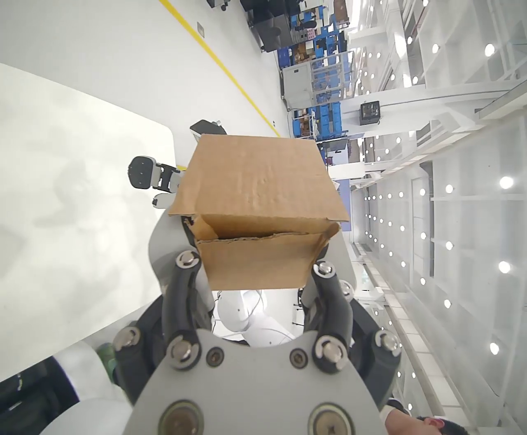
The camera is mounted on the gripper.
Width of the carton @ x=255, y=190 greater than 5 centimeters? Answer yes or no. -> Yes.
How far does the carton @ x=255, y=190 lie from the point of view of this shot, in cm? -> 10.3
